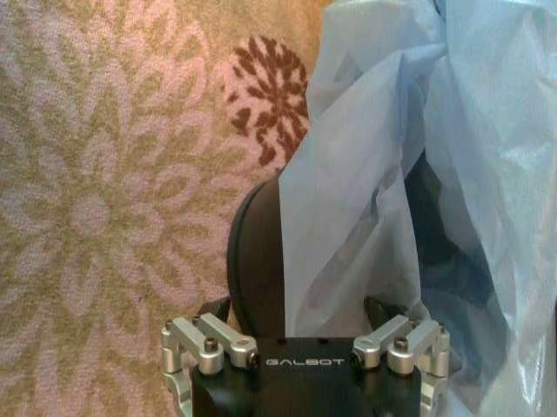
farther-by point (96, 66) vs point (69, 241) (centimeters) ... 5.5
depth at point (13, 188) (centimeters) ... 29.6
camera-to-point (136, 331) distance (centimeters) ... 32.6
point (1, 64) depth (centimeters) ... 31.5
